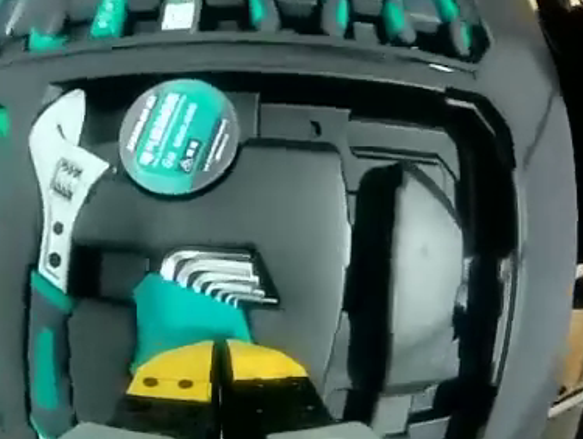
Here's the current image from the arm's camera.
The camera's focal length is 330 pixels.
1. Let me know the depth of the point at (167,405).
7 cm.
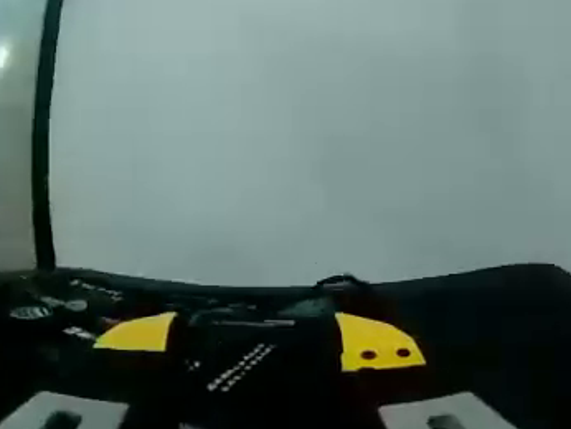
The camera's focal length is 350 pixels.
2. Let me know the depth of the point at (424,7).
47 cm.
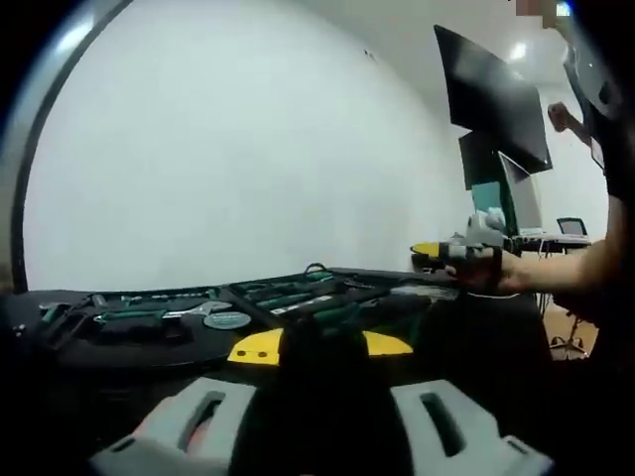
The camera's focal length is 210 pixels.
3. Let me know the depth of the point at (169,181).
46 cm.
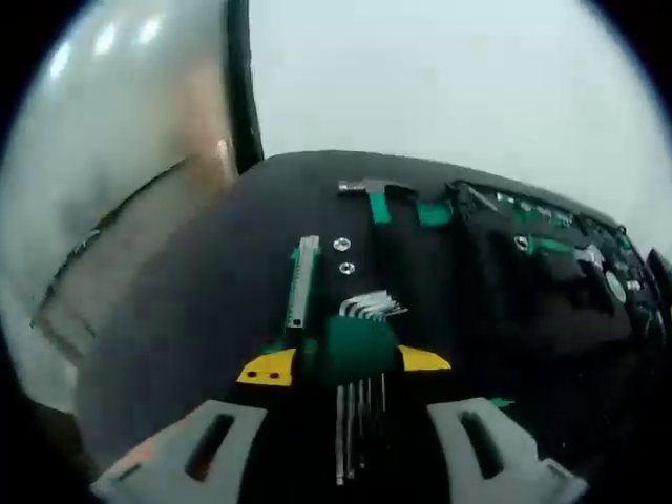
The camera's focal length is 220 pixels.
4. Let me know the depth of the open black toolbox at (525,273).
14 cm.
